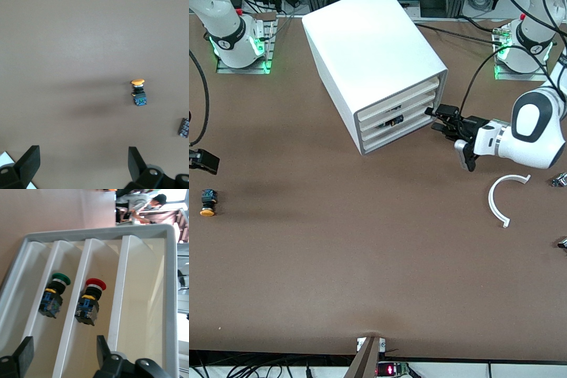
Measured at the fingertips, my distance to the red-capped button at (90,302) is 98 millimetres.
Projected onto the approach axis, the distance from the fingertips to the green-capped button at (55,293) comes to 98 millimetres.
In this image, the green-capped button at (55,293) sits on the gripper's left.
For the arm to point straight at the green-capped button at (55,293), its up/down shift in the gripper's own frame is 38 millimetres up.
